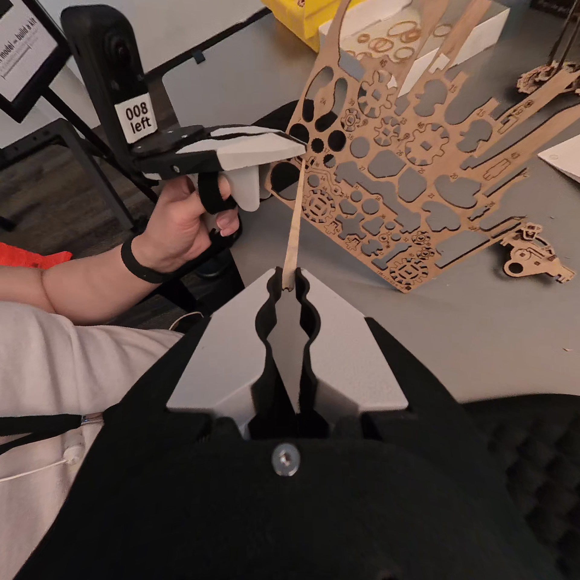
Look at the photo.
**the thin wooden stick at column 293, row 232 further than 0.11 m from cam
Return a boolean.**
True

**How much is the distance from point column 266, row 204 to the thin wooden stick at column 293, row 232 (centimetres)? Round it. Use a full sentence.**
The vector from point column 266, row 204 to the thin wooden stick at column 293, row 232 has a length of 17 cm.

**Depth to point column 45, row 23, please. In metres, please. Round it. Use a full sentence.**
Measured from the camera, point column 45, row 23 is 0.53 m away.

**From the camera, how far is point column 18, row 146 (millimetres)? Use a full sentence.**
In camera coordinates, point column 18, row 146 has a depth of 1159 mm.

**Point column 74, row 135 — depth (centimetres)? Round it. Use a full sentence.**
In camera coordinates, point column 74, row 135 has a depth of 113 cm.

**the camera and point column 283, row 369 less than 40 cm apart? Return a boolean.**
True

